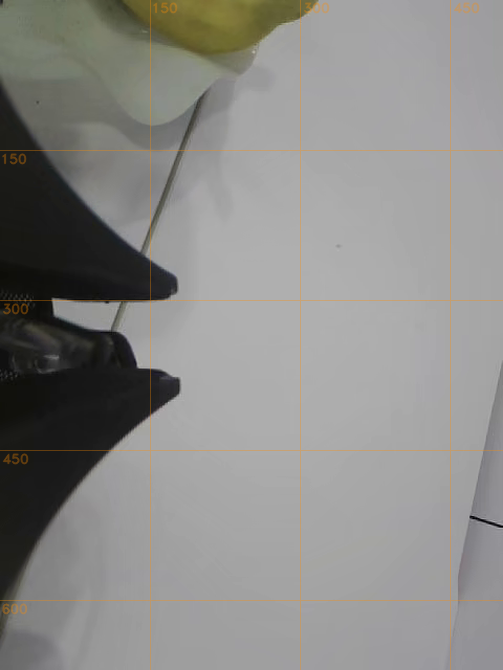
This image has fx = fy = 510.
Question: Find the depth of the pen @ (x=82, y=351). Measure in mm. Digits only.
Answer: 136

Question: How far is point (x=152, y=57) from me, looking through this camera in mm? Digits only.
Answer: 263

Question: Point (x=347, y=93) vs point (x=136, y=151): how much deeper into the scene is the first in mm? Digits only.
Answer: 138

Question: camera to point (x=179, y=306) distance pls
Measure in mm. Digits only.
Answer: 319

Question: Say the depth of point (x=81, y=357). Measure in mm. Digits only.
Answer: 136

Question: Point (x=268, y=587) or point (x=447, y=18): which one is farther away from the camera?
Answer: point (x=447, y=18)

